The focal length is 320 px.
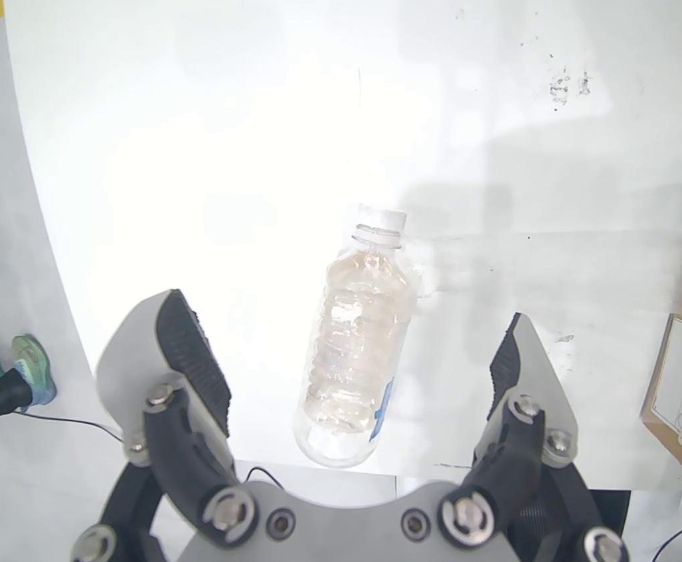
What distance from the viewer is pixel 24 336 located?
1.11m

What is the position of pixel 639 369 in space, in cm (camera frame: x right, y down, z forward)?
(22.9, 6.7, 22.1)

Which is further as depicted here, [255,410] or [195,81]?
[255,410]

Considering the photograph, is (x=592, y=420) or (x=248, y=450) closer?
(x=592, y=420)

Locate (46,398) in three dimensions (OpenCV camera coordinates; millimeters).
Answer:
(-1124, 443, 1145)

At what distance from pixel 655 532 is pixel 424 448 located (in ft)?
2.49

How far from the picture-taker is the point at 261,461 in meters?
0.31

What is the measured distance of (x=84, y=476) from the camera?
129.8cm

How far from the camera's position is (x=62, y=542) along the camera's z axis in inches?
59.28

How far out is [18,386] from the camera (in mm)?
1062

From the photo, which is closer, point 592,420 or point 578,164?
point 578,164

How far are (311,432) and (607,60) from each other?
0.985ft

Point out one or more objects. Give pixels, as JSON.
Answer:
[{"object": "clear plastic bottle", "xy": [356, 346]}]

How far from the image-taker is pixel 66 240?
11.03 inches

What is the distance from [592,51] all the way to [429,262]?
0.16m

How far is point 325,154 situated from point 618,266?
0.22 m

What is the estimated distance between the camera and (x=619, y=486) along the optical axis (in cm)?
25.0

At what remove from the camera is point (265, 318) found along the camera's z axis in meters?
0.27
